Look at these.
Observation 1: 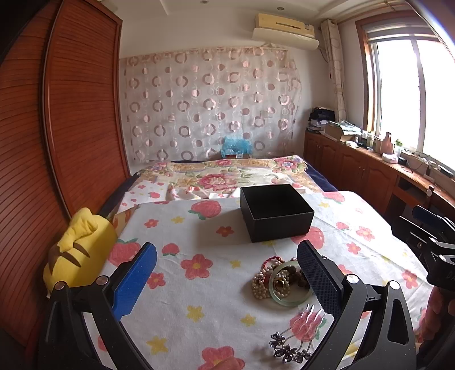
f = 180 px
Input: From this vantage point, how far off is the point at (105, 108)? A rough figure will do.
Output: 0.9 m
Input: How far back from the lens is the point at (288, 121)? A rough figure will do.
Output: 2.0 m
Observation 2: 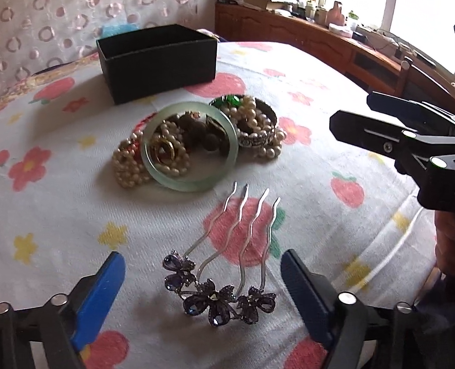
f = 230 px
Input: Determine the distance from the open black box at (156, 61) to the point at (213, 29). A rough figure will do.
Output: 2.3 m
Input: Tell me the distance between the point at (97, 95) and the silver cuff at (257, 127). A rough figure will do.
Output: 0.2 m
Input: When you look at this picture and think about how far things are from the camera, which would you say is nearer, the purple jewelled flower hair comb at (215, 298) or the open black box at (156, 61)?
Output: the purple jewelled flower hair comb
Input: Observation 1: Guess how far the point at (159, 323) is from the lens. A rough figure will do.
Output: 0.2 m
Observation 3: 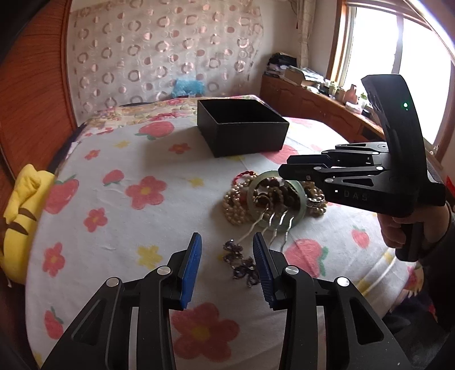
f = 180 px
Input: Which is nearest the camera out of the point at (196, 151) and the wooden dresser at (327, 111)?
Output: the point at (196, 151)
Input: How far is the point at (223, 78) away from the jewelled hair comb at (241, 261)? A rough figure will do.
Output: 2.2 m
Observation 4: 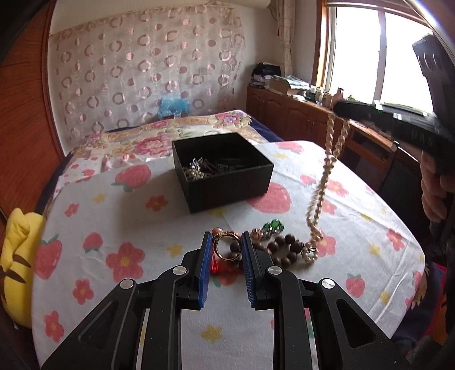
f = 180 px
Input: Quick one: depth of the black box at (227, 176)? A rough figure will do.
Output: 0.2 m
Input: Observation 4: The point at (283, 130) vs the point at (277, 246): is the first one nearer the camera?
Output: no
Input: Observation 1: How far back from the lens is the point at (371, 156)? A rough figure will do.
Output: 1.1 m
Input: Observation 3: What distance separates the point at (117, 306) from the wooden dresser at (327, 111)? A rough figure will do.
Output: 1.7 m
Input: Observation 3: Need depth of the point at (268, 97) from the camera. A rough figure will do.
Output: 2.0 m
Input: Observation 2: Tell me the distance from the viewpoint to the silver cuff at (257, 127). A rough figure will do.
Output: 0.2 m
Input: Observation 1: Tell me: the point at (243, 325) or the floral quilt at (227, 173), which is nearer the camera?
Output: the point at (243, 325)
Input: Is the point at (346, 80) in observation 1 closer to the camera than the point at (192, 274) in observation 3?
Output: no
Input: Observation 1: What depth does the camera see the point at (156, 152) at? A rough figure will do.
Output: 2.1 m
